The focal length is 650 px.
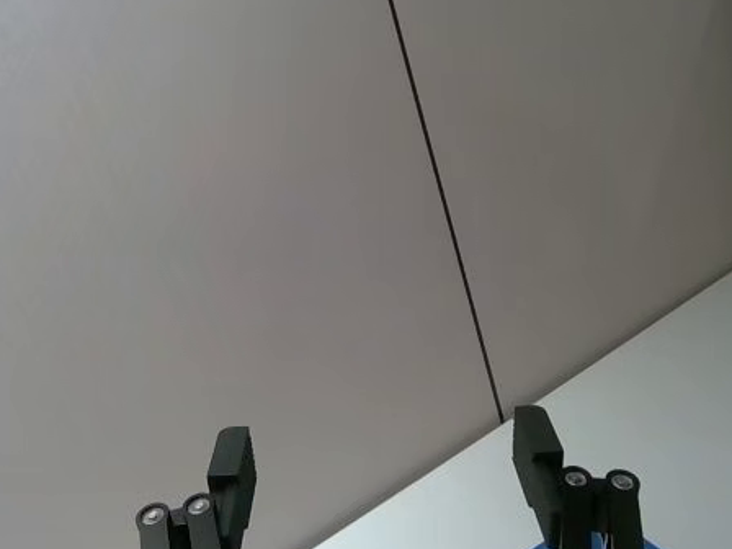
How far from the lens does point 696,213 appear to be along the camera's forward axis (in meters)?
0.712

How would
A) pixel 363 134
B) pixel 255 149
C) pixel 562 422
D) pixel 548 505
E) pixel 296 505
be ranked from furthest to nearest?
1. pixel 562 422
2. pixel 296 505
3. pixel 363 134
4. pixel 255 149
5. pixel 548 505

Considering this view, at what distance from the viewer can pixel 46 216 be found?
0.404 m

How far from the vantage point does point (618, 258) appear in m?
0.665

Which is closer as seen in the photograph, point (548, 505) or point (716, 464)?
point (548, 505)

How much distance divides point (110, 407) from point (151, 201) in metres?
0.144

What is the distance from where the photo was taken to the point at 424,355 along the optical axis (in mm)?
567

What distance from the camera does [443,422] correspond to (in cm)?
59.1

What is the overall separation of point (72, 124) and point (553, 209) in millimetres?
421

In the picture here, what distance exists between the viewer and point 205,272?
461 mm

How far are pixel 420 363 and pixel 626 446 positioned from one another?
0.184 m

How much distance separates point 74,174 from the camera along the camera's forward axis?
1.336ft

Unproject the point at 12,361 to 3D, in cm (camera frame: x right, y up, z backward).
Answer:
(-22.5, -5.5, -41.1)

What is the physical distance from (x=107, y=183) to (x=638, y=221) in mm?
519

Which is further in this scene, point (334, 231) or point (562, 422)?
point (562, 422)

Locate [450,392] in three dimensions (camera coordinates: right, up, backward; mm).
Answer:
(75, -105, -589)

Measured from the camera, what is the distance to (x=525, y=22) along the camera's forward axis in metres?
0.553

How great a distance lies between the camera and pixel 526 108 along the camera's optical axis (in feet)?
1.872

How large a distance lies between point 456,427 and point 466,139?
260 mm

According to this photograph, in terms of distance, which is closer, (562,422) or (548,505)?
(548,505)

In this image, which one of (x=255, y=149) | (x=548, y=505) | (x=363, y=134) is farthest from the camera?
(x=363, y=134)

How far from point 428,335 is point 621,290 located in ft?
0.795

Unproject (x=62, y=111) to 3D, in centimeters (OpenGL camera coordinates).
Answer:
(-19.2, 10.3, -39.7)
